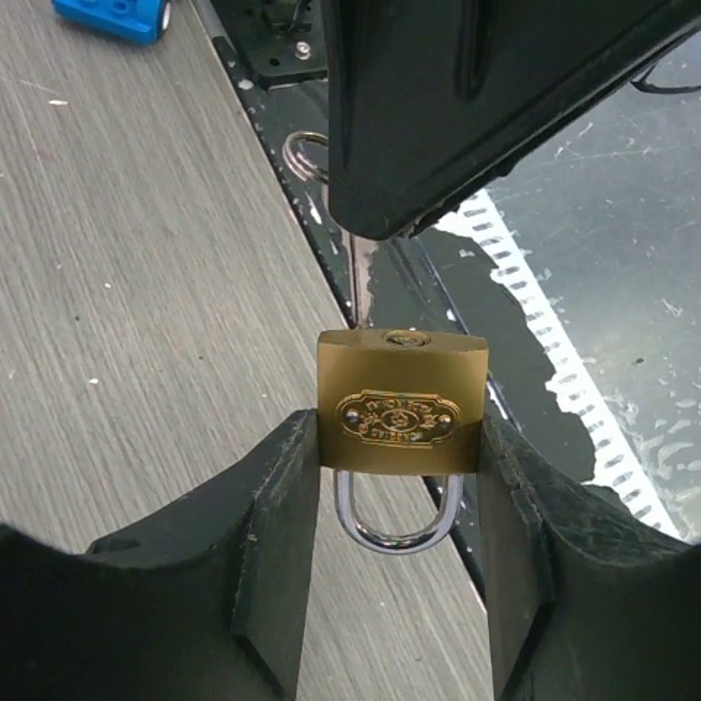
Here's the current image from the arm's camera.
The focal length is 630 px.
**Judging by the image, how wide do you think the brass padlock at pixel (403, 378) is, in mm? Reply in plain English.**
A grasp on the brass padlock at pixel (403, 378) requires a jaw opening of about 35 mm.

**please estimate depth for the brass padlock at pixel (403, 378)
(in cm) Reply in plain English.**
In camera coordinates, the brass padlock at pixel (403, 378) has a depth of 13.3 cm.

